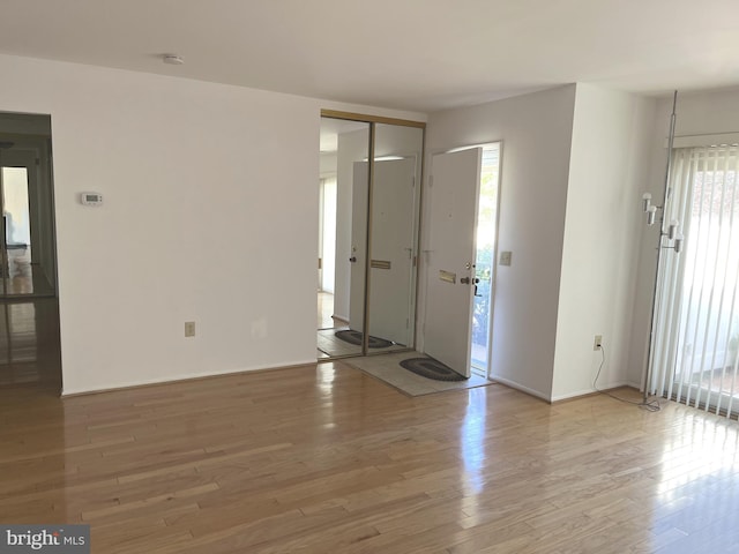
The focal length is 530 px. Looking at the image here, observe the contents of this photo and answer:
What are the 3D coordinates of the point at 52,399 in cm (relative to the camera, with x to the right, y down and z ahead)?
(-236, 92, 391)

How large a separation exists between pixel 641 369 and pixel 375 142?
3345mm

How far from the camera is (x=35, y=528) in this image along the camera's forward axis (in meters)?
2.36

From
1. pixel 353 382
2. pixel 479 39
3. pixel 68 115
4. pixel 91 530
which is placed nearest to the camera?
pixel 91 530

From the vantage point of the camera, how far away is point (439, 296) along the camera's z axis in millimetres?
5164

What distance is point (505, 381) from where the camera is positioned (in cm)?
462

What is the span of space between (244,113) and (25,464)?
2.97m

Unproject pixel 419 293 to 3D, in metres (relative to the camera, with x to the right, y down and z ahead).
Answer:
(0.54, 0.18, 5.61)

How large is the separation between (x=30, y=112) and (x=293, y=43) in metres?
2.01

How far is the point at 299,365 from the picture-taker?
16.3 feet

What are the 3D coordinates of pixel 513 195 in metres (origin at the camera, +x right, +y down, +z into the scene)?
(1.22, -0.69, 4.47)

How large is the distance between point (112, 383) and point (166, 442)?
117 centimetres

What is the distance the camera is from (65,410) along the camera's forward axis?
12.2ft

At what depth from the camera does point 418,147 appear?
5.51 meters

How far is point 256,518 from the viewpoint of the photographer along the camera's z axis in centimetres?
248

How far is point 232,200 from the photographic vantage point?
14.6 feet

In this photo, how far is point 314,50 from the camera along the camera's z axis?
129 inches

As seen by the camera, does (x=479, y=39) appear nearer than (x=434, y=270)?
Yes

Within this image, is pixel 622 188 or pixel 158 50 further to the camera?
pixel 622 188

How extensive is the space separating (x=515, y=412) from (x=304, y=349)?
6.64 feet

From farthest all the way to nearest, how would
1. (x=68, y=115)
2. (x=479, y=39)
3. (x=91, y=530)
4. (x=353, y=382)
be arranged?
(x=353, y=382) → (x=68, y=115) → (x=479, y=39) → (x=91, y=530)

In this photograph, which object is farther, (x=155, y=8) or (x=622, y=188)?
(x=622, y=188)

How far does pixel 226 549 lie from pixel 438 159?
154 inches
